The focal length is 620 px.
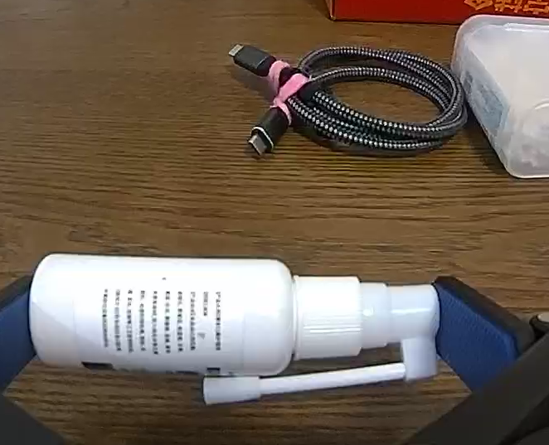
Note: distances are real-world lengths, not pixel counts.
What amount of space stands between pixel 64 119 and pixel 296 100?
4.30 inches

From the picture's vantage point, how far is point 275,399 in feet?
0.578

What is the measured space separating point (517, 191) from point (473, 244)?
0.042 metres

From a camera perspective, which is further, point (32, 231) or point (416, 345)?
point (32, 231)

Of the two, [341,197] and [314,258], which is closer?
[314,258]

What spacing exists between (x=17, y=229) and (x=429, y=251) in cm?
15.3

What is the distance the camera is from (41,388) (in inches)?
6.85

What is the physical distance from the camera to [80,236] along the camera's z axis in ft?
0.728

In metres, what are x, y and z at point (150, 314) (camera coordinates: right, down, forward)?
(-0.026, 0.020, 0.127)

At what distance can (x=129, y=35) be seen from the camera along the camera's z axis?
346 mm

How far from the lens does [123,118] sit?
0.920 feet

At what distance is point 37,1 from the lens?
0.384 metres

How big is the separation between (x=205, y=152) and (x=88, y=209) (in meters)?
0.058

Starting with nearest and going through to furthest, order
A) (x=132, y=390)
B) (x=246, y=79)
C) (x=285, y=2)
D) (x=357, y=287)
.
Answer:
(x=357, y=287) < (x=132, y=390) < (x=246, y=79) < (x=285, y=2)

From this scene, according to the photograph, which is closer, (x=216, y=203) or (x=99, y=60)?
(x=216, y=203)

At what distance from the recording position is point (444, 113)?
26.9 cm

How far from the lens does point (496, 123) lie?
0.821 ft

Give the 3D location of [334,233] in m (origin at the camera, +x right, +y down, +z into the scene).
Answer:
(0.022, 0.004, 0.228)

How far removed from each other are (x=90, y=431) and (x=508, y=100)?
198mm

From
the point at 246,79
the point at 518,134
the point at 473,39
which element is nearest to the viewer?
the point at 518,134

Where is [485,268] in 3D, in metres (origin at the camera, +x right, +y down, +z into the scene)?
(0.076, 0.018, 0.215)

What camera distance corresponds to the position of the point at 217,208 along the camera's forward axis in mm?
236

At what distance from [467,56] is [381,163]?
0.229 ft
